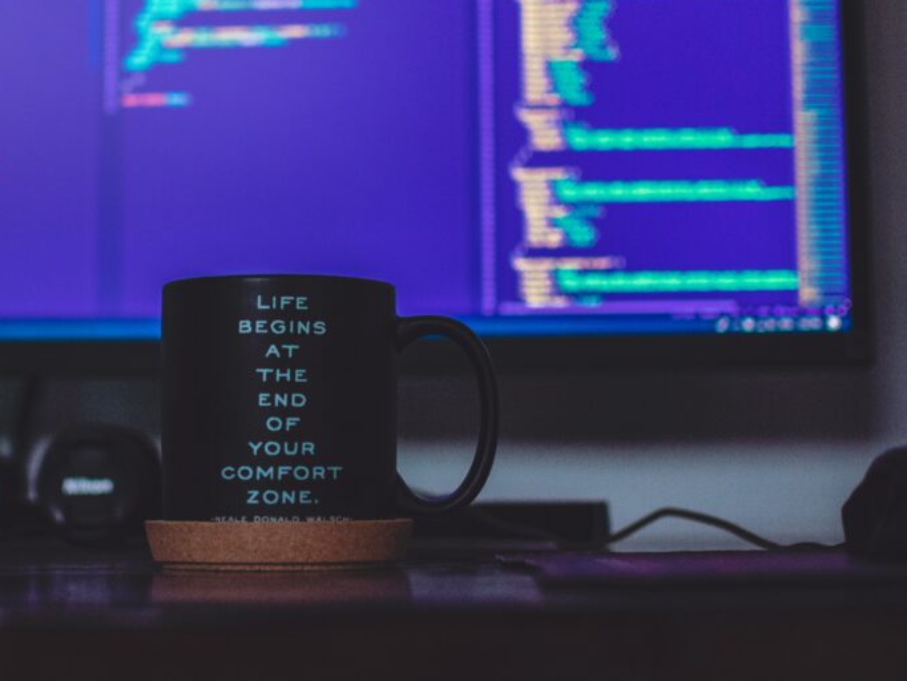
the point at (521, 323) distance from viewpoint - 103 cm.
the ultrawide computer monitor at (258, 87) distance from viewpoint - 105 cm.
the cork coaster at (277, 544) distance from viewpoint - 81 cm.
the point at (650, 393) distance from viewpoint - 113 cm.
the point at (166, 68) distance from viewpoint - 106 cm.
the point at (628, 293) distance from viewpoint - 103 cm.
